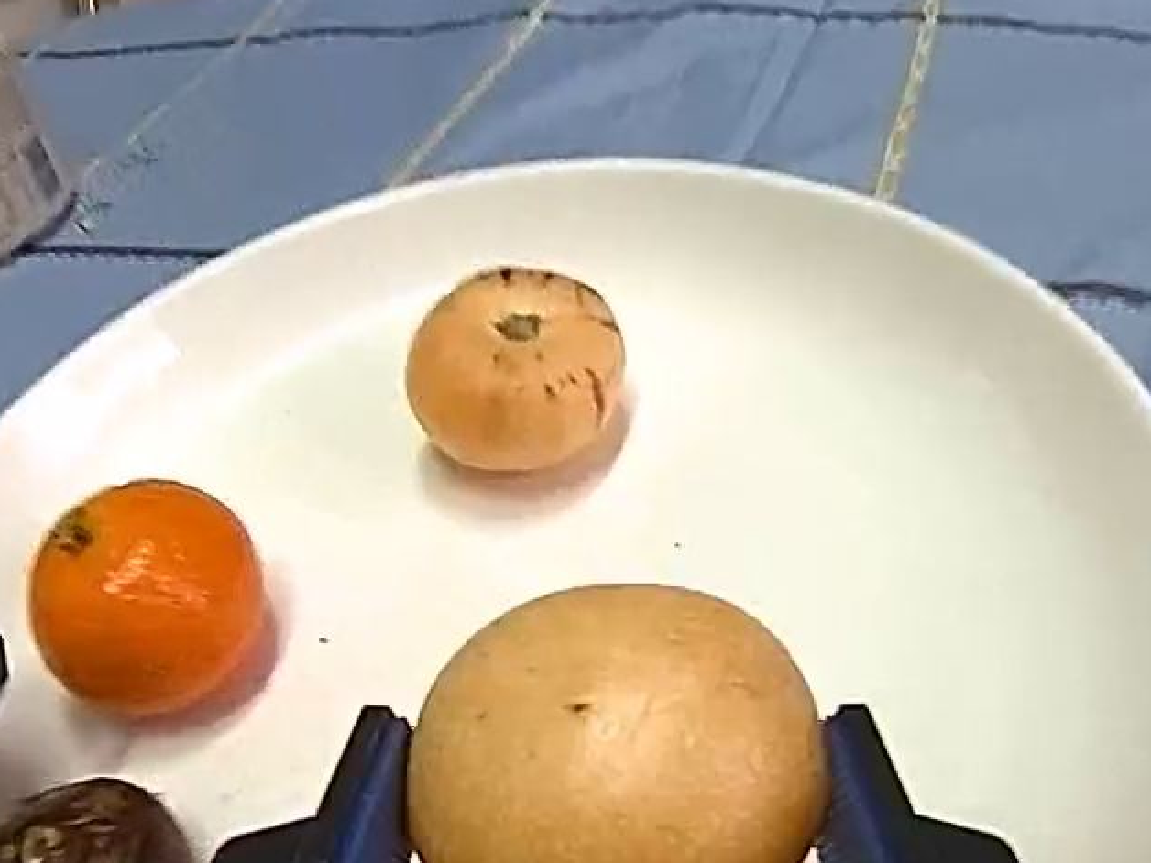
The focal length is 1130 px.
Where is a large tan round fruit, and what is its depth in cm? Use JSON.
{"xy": [622, 777], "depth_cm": 10.2}
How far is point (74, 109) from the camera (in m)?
0.477
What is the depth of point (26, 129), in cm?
36.9
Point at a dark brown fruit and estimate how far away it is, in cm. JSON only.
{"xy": [81, 860], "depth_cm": 15.6}
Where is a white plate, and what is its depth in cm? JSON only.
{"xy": [876, 438], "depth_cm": 22.3}
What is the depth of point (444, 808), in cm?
10.6
